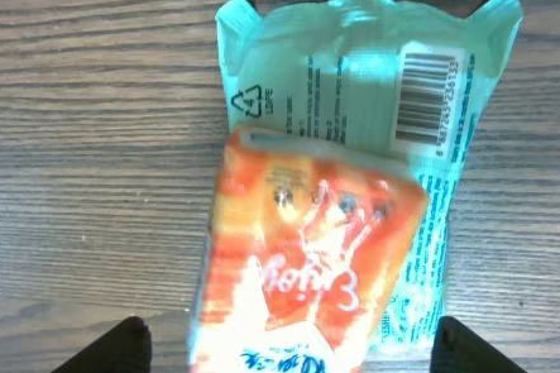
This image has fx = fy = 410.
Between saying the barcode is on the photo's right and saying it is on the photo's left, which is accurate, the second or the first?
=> The first.
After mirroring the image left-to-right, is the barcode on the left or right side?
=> Left.
